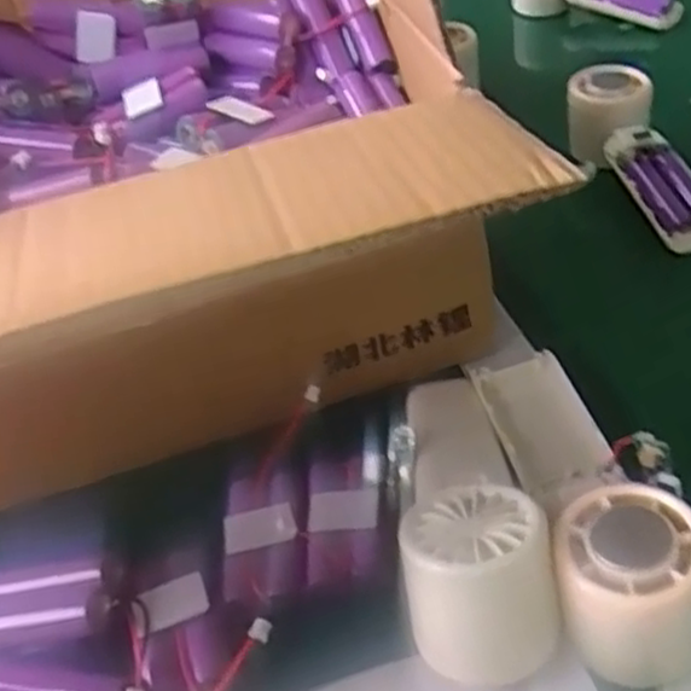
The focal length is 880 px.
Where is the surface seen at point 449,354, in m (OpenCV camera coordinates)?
(0.056, 0.005, 0.467)

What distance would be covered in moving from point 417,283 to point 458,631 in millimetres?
169

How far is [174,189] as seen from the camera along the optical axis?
1.129 ft

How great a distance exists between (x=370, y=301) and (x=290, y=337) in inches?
1.64

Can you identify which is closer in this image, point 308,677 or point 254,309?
point 308,677

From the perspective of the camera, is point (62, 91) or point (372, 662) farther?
point (62, 91)

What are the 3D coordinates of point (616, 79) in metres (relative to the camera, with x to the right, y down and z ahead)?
(0.187, -0.183, 0.591)

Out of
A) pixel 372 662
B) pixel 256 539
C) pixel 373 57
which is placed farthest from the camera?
pixel 373 57

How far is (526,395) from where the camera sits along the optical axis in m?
0.436

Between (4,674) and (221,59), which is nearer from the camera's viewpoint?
(4,674)

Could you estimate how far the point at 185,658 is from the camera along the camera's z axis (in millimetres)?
361

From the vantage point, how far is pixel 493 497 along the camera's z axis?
341 mm

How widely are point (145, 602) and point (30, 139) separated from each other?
0.248 metres

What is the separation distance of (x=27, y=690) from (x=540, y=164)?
0.941 ft

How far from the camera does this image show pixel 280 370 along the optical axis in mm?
435

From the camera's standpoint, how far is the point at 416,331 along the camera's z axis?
1.470 ft

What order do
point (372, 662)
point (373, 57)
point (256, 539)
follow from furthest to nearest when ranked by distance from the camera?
point (373, 57)
point (256, 539)
point (372, 662)

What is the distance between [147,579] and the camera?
1.258ft

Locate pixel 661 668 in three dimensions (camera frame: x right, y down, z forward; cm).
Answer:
(11.7, 12.0, 32.6)

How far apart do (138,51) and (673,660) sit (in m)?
0.430

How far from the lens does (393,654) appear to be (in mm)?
348

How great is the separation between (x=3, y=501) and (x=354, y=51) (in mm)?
306

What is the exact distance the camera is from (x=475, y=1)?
58.66 inches
